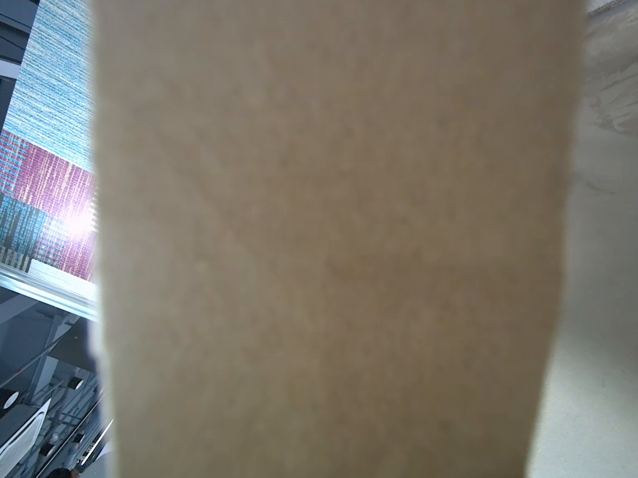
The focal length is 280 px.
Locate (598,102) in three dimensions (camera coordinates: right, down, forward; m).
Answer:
(0.345, -0.157, 0.313)

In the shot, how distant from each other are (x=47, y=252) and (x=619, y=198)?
115.4cm

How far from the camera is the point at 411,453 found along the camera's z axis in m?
0.06

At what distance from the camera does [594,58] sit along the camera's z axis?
34.4 centimetres

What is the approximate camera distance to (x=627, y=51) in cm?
30.5

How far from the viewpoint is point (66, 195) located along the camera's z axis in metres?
0.76

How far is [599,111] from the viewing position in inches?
12.08

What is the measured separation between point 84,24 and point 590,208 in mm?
1001

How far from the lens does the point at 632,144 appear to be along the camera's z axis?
0.26 meters

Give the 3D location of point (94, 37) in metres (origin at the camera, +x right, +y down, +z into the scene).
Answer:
(-0.047, -0.040, 0.062)

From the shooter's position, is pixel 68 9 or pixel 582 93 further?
pixel 68 9

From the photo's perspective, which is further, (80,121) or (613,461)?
(80,121)

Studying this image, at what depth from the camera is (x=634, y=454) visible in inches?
7.12

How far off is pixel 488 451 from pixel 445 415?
0.01m

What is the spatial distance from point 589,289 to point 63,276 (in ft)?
3.63

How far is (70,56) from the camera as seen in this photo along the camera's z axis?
679 mm

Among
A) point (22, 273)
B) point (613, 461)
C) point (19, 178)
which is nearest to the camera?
point (613, 461)

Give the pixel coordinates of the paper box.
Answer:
[325,246]
